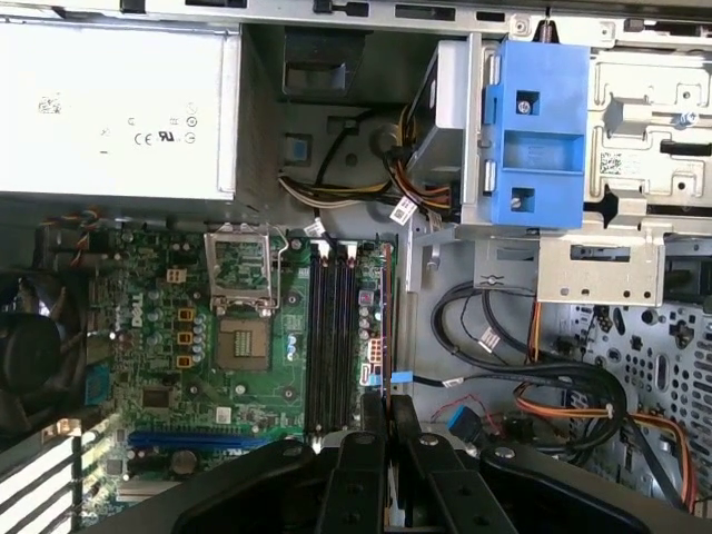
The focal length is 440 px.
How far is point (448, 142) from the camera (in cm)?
22.7
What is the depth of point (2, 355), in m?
0.223
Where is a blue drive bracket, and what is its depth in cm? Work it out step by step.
Position in the image: (537, 105)
Edge pixels: (530, 226), (539, 42)
Size in pixels = √((539 - 530)² + (226 - 42)²) = 184 px
Real size ≈ 8.2 cm
Depth = focal length × real size / size in pixels = 440 × 8.2 / 184 = 19.6 cm
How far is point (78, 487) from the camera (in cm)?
34.3
